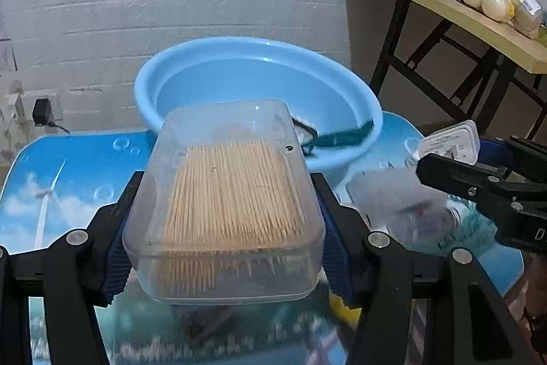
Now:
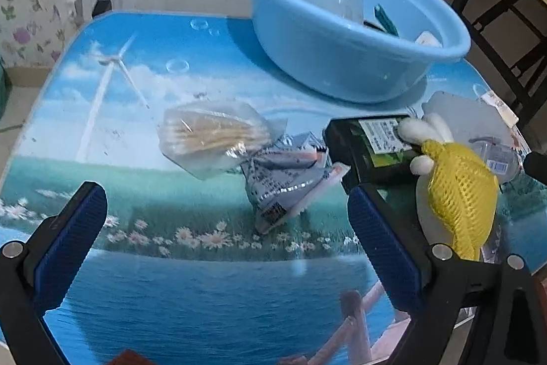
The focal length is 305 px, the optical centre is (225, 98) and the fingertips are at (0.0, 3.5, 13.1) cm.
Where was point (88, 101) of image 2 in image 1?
[31, 235]
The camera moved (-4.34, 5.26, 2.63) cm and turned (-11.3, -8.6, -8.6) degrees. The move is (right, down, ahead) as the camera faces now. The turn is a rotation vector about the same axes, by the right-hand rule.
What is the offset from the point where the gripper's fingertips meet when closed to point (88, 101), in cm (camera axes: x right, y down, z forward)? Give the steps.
Same point in image 1: (31, 235)
Lens distortion: too large to triangulate
Depth by eye: about 24.0 cm
Right of the camera: about -11.6 cm
Down from the camera: about 0.3 cm
Offset = (right, down, depth) - fingertips = (-11.6, 0.3, 24.0) - (0.0, 3.5, 13.1) = (-11.6, -3.2, 10.9) cm
If I closed now, would that point be between the fingertips? no
